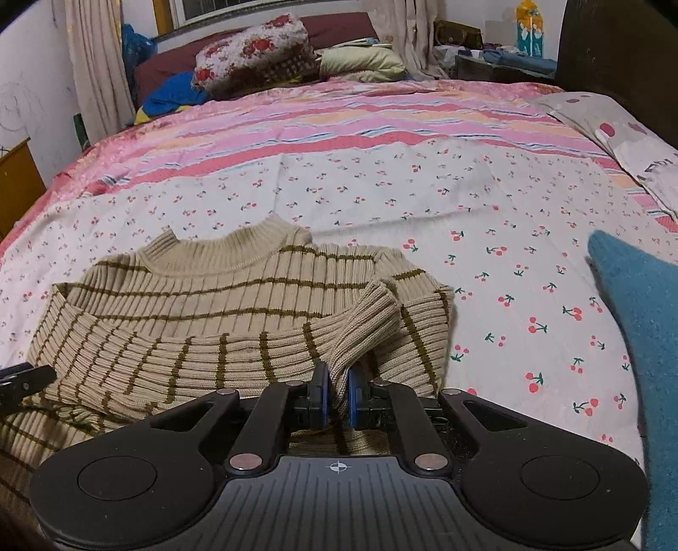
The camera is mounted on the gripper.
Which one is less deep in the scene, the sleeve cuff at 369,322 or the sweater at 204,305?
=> the sleeve cuff
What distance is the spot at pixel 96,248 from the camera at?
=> roughly 32.1 centimetres
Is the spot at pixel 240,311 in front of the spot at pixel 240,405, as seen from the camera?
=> no
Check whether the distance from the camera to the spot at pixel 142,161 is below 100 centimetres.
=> yes
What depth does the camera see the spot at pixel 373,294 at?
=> roughly 14.9 centimetres
